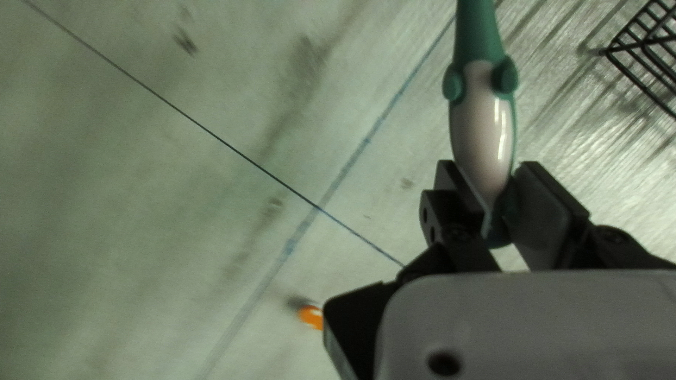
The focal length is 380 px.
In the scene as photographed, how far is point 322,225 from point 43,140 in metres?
0.184

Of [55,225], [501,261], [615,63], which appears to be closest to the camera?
[501,261]

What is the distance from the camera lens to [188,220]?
0.828 feet

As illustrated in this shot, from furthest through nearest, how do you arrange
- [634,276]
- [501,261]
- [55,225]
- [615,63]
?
1. [55,225]
2. [615,63]
3. [501,261]
4. [634,276]

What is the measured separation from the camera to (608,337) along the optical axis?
0.223 ft

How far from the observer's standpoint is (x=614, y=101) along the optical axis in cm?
22.7

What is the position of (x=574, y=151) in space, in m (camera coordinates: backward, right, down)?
(-0.235, 0.148, -0.024)

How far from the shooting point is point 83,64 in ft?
0.734

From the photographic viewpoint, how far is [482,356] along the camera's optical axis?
0.217ft

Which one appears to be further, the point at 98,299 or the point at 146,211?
the point at 98,299

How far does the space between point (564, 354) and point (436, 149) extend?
180 mm

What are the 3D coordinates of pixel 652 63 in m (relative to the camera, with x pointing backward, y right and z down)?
(-0.220, 0.184, -0.074)

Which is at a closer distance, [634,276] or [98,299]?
[634,276]

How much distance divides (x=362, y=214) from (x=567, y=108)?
139 millimetres

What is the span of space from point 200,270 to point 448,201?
0.191 metres

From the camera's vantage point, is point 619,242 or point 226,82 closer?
point 619,242

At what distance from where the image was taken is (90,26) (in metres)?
0.217

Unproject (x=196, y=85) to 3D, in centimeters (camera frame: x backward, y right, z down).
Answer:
(-22.7, -8.3, -6.2)

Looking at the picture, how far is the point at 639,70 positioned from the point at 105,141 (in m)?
0.324

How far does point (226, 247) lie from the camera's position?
10.14 inches

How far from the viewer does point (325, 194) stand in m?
0.246

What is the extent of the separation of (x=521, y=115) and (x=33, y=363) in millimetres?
390

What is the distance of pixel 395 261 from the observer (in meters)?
0.259
